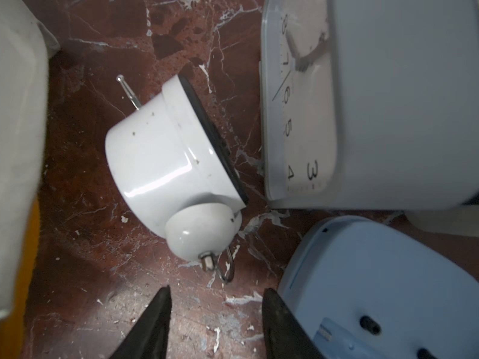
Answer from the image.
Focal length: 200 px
1. Relative to where the hand is now, is the grey square clock at pixel (386, 109) left or right?
right
2. The round white clock at pixel (170, 162), left or right of the fingertips, and how much in cm?
2 left
3. I'm trying to aim at the pale blue rounded clock at pixel (370, 296) — tell me the sideways and up/down shift. Give it in cm.
8 right / 1 down
4. Robot, how far forward along the gripper's pointing direction is the round white clock at pixel (170, 162) from your fingertips in cm? Leave out the unit.
2
